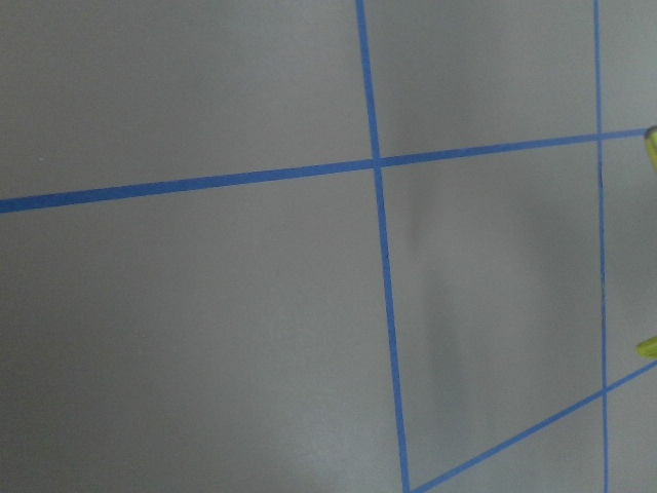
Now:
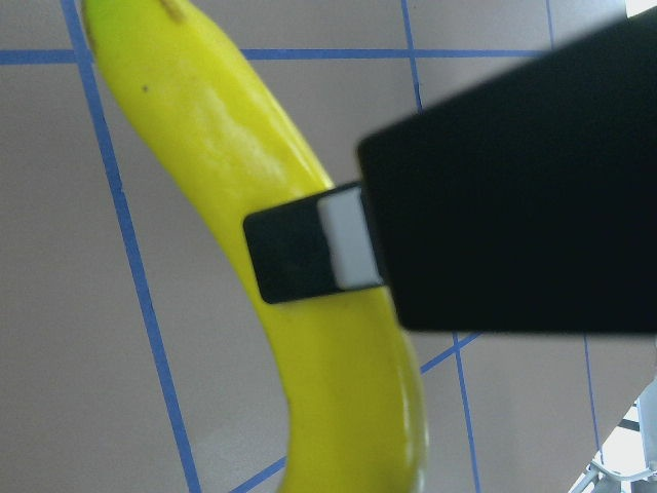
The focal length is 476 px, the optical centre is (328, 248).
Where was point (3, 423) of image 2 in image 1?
[317, 417]
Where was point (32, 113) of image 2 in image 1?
[357, 212]
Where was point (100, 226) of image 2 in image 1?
[383, 289]
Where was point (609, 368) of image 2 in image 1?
out of view
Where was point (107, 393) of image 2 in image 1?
[372, 406]
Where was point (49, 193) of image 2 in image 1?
[359, 266]
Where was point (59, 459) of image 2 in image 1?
[341, 446]
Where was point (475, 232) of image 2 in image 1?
out of view
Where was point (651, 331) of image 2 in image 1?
out of view
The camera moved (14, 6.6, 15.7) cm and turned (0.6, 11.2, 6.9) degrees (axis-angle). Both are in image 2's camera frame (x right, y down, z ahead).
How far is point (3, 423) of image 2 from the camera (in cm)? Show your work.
Match in image 1: (317, 417)
Lens distortion: small
Corrected for the turn = (317, 417) rotated by (-0.6, -11.2, -6.9) degrees = (244, 432)
Parallax in x = 244 - 3 = 241 px
Pixels from centre = 244 - 328 = -84 px
Depth = (focal length * move right - pixels from centre * move ahead) / parallax = (476 * 14 - (-84) * 15.7) / 241 = (6664 - (-1318.8)) / 241 = 7982.8 / 241 = 33.1 cm
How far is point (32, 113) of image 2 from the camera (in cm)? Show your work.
Match in image 1: (357, 212)
Lens distortion: small
Corrected for the turn = (357, 212) rotated by (-0.6, -11.2, -6.9) degrees = (259, 219)
Parallax in x = 259 - 32 = 227 px
Pixels from centre = 259 - 328 = -69 px
Depth = (focal length * move right - pixels from centre * move ahead) / parallax = (476 * 14 - (-69) * 15.7) / 227 = (6664 - (-1083.3)) / 227 = 7747.3 / 227 = 34.1 cm
